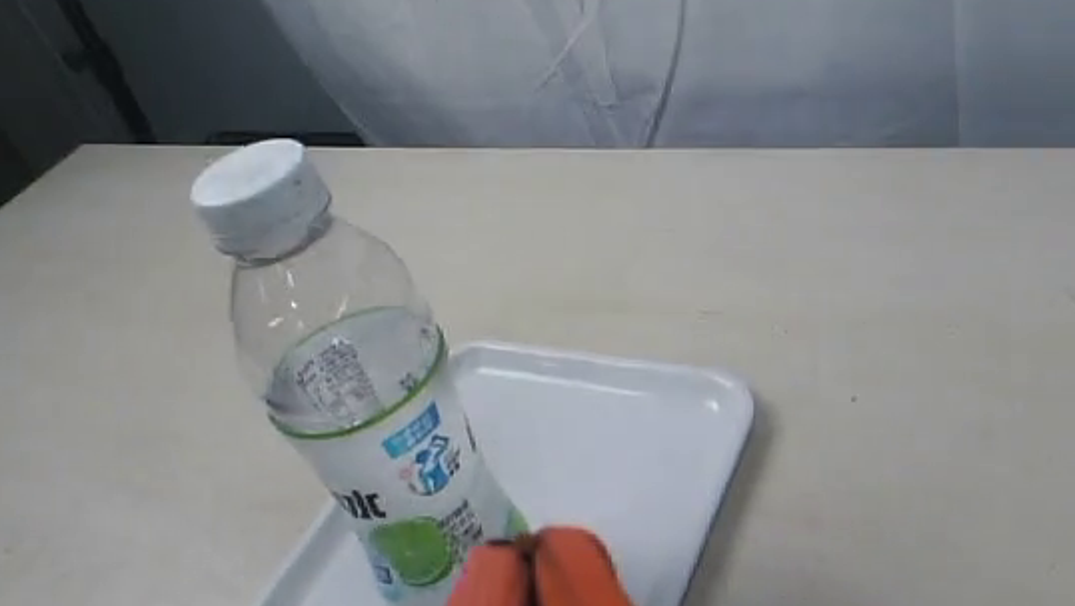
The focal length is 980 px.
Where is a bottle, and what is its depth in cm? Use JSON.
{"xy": [342, 347], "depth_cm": 33.6}
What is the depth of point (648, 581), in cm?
43.6
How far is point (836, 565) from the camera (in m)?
0.421
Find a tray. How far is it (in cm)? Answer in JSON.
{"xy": [618, 447], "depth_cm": 50.4}
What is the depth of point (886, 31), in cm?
64.8
